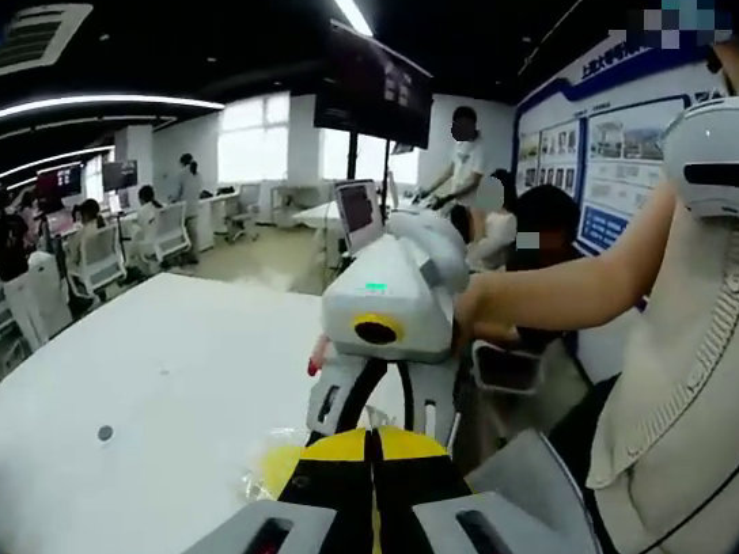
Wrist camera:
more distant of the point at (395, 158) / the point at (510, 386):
the point at (395, 158)
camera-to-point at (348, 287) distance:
0.14 m
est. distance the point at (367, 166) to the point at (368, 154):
0.22 m
